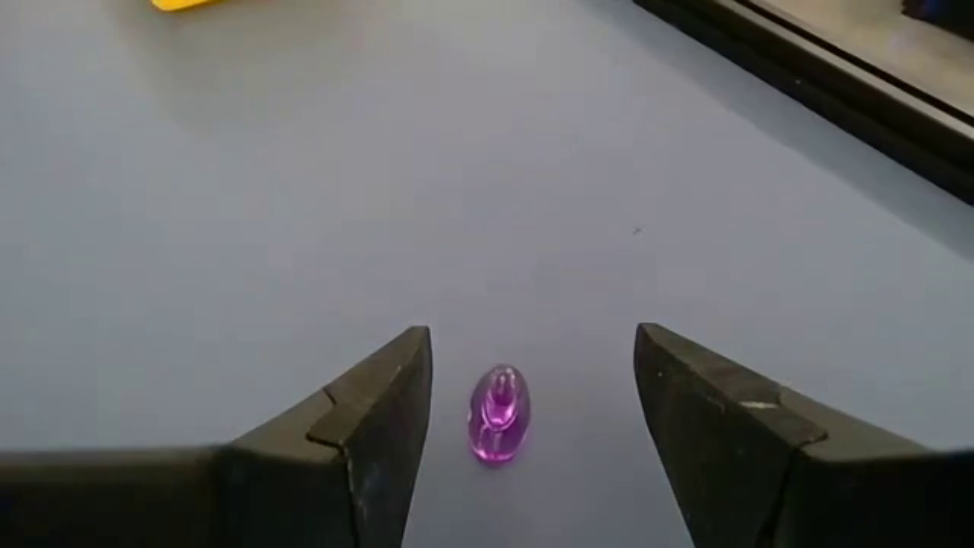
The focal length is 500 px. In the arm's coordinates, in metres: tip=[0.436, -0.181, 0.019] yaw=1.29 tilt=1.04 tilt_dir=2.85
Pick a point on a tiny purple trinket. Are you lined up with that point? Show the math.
Tiny purple trinket: pixel (498, 411)
Going straight down, the gripper lands at: (523, 397)
Offset right in the picture ≈ -0.007 m
Offset up in the picture ≈ -0.005 m
Picture right, in the arm's axes = (cos(yaw), sin(yaw)) = (cos(1.29), sin(1.29)) = (0.277, 0.961)
Picture up, in the arm's axes = (-sin(yaw), cos(yaw)) = (-0.961, 0.277)
Move = offset right · picture right + offset up · picture up = -0.007 · (0.277, 0.961) + (-0.005) · (-0.961, 0.277) = (0.003, -0.008) m
Target = tip + move = (0.436, -0.181) + (0.003, -0.008) = (0.439, -0.189) m
Length of the move = √(0.003² + (-0.008)²) = 0.009 m
Lined up (within 0.02 m)? 0.009 < 0.02, so yes
